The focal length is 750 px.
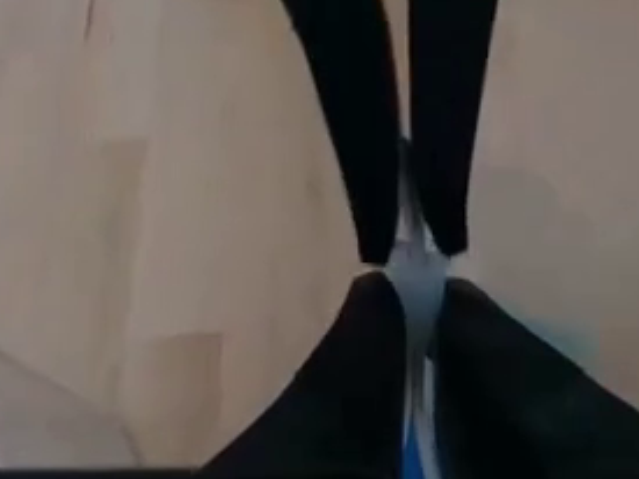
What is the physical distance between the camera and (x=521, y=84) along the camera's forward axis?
12.20 inches

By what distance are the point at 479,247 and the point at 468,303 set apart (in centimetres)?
19.8

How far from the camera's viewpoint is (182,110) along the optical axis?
0.358m

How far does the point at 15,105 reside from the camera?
1.285 ft

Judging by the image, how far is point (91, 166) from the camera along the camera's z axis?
36.1 cm

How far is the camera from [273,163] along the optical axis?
33.1 cm

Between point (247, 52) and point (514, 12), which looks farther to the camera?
point (247, 52)

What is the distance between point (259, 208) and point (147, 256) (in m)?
0.054

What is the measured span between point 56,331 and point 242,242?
0.090m

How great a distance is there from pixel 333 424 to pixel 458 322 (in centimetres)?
2.9

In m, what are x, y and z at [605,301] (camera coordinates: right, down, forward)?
(0.102, 0.022, 0.267)

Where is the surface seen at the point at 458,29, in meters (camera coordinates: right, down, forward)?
(0.017, -0.026, 0.090)

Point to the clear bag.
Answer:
[405, 254]

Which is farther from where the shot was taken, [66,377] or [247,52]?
[247,52]

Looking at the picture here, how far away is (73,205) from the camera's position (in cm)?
35.4

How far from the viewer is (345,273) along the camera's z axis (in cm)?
30.1

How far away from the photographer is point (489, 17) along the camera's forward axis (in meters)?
0.089

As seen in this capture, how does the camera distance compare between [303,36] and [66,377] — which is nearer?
[303,36]
